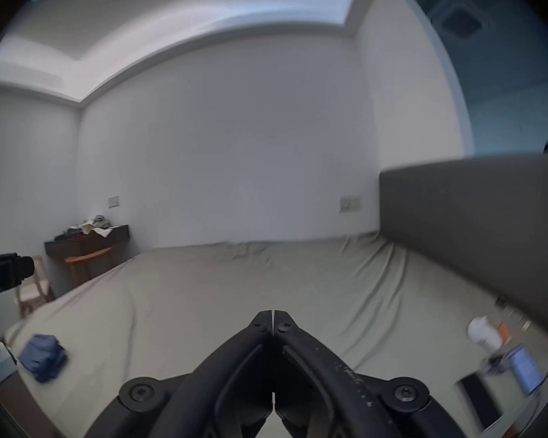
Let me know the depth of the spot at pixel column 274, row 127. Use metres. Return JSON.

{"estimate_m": 1.36}

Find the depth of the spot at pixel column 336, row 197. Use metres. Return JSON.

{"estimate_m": 1.41}

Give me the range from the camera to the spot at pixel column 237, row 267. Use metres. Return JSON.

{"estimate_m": 0.99}

